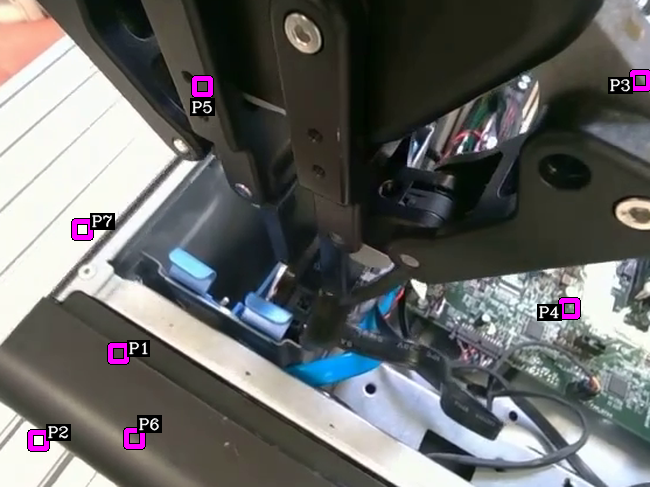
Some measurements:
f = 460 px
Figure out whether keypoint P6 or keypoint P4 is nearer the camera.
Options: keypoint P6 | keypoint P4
keypoint P6
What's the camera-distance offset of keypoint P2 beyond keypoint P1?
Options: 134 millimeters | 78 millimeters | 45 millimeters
134 millimeters
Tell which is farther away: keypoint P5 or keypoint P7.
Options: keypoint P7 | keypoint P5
keypoint P7
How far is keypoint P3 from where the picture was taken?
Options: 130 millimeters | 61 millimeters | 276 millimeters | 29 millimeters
61 millimeters
